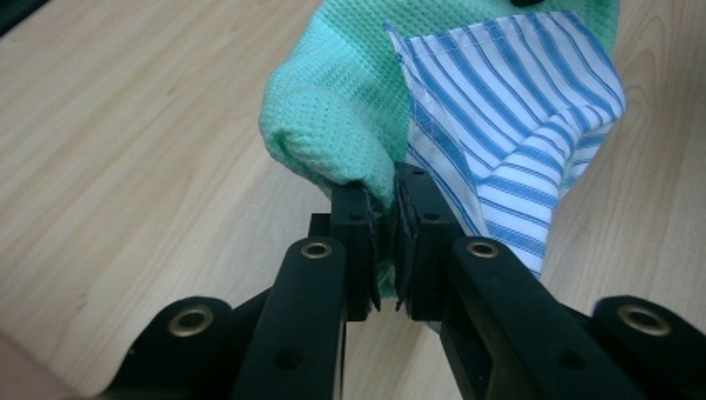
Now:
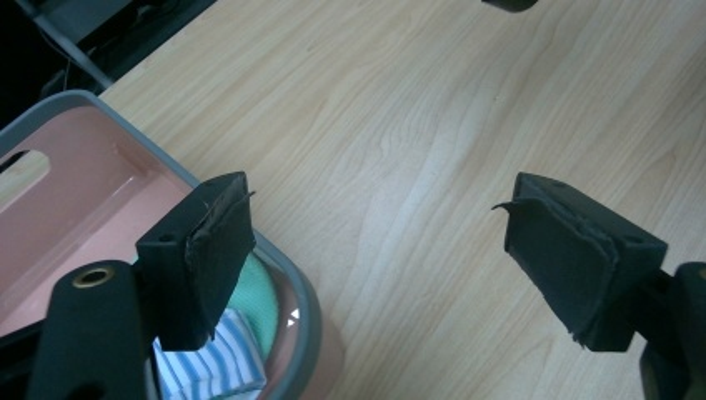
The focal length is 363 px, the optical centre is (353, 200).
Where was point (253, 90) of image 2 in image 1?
[96, 154]
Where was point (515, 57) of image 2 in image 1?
hidden
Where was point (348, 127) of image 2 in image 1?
[228, 207]
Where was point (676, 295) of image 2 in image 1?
on the gripper
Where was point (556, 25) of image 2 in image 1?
hidden
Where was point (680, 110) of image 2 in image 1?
[586, 174]
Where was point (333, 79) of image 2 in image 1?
[204, 136]
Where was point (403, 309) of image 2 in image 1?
out of view
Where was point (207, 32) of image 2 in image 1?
[21, 62]
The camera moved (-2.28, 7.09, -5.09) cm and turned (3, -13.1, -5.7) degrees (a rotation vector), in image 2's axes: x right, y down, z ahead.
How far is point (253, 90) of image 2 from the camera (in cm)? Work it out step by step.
Same point in image 1: (96, 154)
Lens distortion: small
Corrected for the turn = (96, 154) rotated by (-3, 13.1, 5.7) degrees = (210, 159)
Disparity in y = 159 − 90 = 69 px
Pixels from centre = 159 − 200 = -41 px
Depth = (focal length × move down − pixels from centre × move ahead) ÷ disparity = (363 × 7.09 − (-41) × (-5.09)) ÷ 69 = (2573.67 − 208.69) ÷ 69 = 2364.98 ÷ 69 = 34.3 cm
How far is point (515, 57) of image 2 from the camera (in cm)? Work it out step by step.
Same point in image 1: hidden, so can't triangulate
Depth ≈ 29.0 cm
